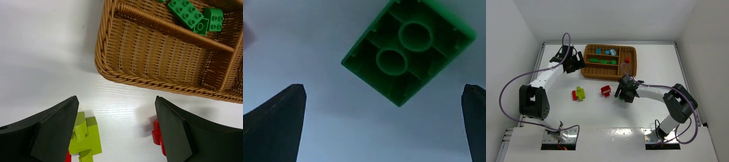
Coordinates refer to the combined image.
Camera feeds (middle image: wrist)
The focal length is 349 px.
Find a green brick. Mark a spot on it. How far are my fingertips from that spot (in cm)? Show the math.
Where the fingertips would meet: pixel (383, 91), depth ≈ 14.9 cm
Green brick: pixel (408, 42), depth ≈ 12.8 cm
Ahead = object depth - fingertip depth = 12.8 - 14.9 = -2.1 cm
Right of the fingertips ≈ 1.0 cm
Down from the fingertips ≈ -2.1 cm
Distance = √(ahead² + right² + down²) = √((-2.1)² + 1.0² + (-2.1)²) = 3.1 cm
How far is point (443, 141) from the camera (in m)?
0.178
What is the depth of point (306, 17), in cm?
16.3
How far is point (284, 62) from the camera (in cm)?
18.2
